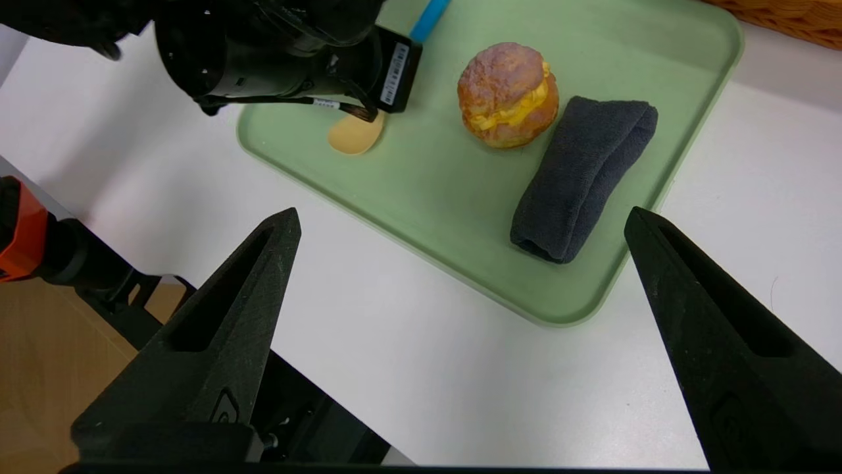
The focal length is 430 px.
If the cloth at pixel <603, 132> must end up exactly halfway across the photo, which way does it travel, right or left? Left.
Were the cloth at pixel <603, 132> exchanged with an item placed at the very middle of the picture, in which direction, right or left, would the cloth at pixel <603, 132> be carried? Left.
